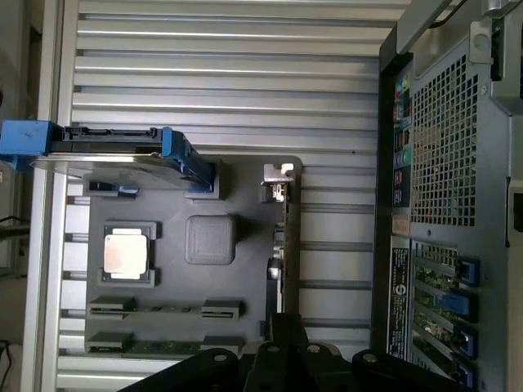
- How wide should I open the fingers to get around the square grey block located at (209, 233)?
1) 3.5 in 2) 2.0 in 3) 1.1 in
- 3)
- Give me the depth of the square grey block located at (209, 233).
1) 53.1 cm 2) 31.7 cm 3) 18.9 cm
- 3)
